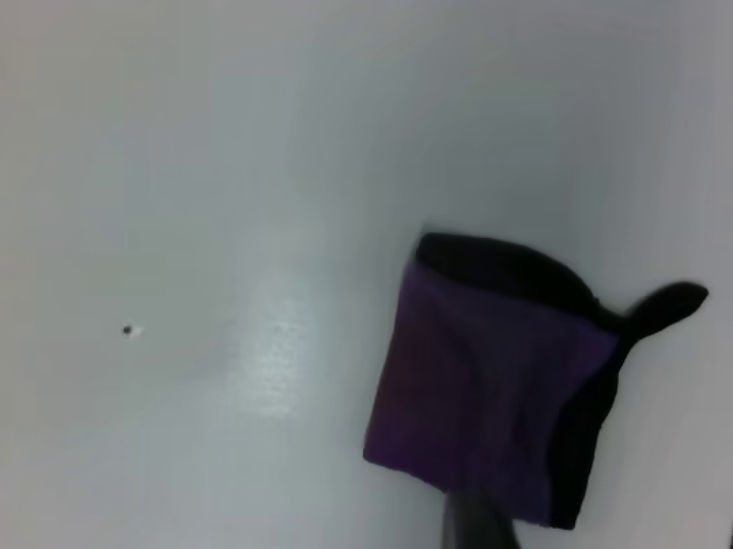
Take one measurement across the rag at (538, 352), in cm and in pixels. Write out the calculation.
Real span: about 11.9 cm
Endpoints: (503, 507), (560, 262)
Span in pixels = sqrt((560 - 503)^2 + (507 - 262)^2) = 252 px
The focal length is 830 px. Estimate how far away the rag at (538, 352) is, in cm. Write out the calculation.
Depth = focal length * real span / span in pixels = 830 * 11.9 / 252 = 39.2 cm
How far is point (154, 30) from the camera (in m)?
0.368
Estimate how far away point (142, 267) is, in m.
0.391
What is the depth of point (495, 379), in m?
0.382
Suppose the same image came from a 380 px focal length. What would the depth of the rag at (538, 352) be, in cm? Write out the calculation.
Depth = focal length * real span / span in pixels = 380 * 11.9 / 252 = 17.9 cm
